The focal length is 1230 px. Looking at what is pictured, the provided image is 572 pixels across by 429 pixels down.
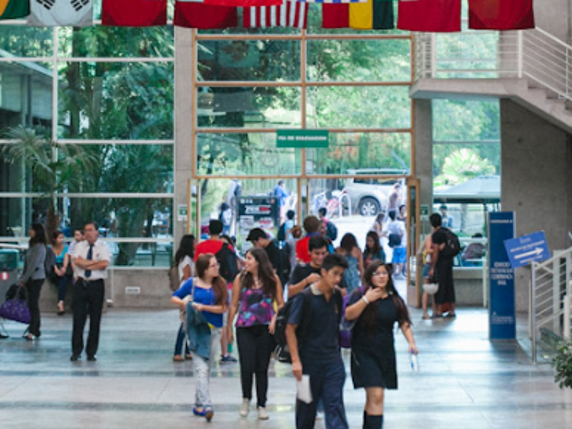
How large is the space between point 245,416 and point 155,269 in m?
15.0

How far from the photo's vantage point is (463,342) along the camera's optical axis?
777 inches

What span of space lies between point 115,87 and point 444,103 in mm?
7593

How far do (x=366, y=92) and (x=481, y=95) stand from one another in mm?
3360

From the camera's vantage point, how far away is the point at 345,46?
28467mm

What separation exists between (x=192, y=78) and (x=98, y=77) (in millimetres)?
2150

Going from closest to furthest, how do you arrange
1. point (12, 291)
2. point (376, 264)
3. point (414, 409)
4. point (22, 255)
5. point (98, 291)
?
1. point (376, 264)
2. point (414, 409)
3. point (98, 291)
4. point (12, 291)
5. point (22, 255)

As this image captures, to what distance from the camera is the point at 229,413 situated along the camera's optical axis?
12.7 metres

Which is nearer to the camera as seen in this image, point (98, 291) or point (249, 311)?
point (249, 311)

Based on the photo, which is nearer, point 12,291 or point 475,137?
point 12,291

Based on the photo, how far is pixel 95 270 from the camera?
16777 millimetres

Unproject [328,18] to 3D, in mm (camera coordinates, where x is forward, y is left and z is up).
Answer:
(19493, -667, 3113)

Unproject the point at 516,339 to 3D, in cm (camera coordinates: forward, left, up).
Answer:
(2017, -376, -204)

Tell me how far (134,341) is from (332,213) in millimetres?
9784

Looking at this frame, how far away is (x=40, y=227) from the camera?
20134 mm

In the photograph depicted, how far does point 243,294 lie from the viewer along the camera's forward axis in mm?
12287

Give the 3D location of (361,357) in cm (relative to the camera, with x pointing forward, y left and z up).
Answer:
(1047, -64, -121)

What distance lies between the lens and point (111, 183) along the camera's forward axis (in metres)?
27.9

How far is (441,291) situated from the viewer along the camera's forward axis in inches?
962

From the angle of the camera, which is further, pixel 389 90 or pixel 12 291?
pixel 389 90

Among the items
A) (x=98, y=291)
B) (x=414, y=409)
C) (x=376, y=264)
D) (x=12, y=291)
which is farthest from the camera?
(x=12, y=291)

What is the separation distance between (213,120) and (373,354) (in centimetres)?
1840

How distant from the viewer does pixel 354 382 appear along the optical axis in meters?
10.6
